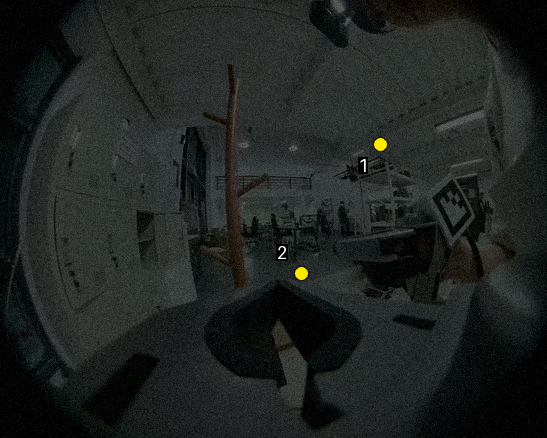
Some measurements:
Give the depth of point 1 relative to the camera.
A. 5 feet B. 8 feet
B
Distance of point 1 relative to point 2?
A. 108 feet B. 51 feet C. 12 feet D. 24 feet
C
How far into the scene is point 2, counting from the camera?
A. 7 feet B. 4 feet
A
